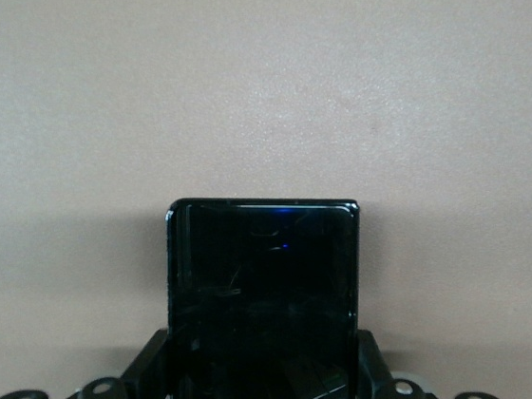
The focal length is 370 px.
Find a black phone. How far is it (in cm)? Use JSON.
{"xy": [263, 270], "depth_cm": 13.3}
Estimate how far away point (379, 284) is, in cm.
14.5
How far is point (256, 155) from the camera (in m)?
0.142
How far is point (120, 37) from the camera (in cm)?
14.0
